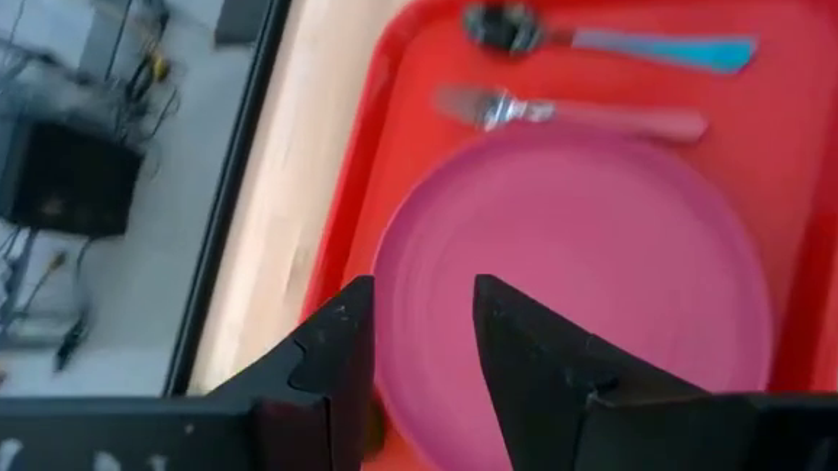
The Euclidean distance from the gripper fingertips to the tray at pixel (772, 154) is 27 cm.
Measured left/right from the fingertips, the blue handle at pixel (721, 55) sits 20 cm right.
From where the picture was taken, the blue handle at pixel (721, 55) is about 29 cm away.
